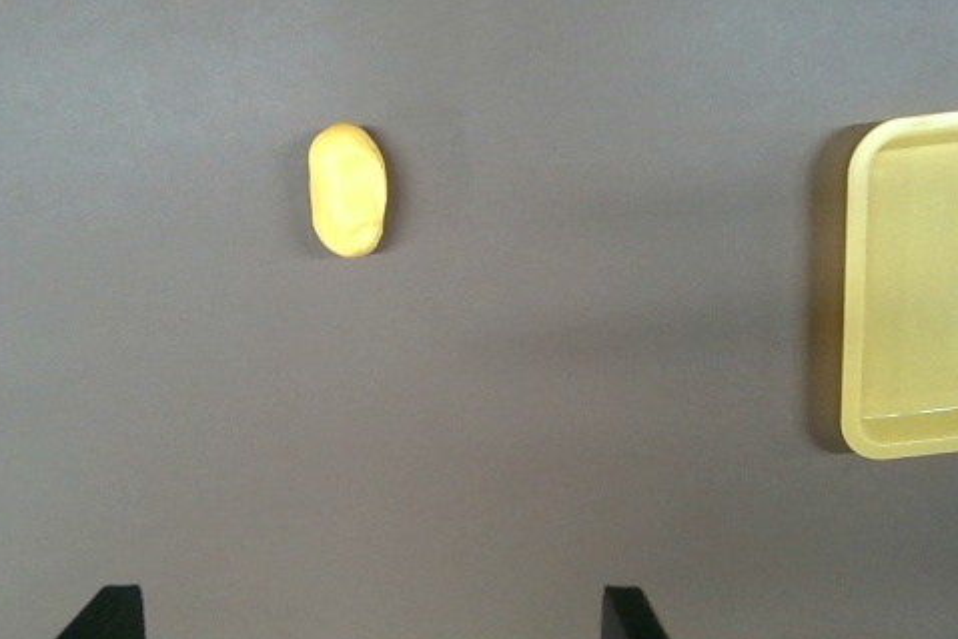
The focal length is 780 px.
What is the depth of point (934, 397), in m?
0.622
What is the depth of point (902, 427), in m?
0.621
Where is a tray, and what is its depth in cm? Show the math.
Location: (952, 191)
Opposite edges: (949, 113), (949, 451)
Apparent span = 451 − 113 = 338 px
Real span ≈ 26.2 cm
Distance = focal length × real span / apparent span = 780 × 26.2 / 338 = 60.5 cm
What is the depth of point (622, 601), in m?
0.145
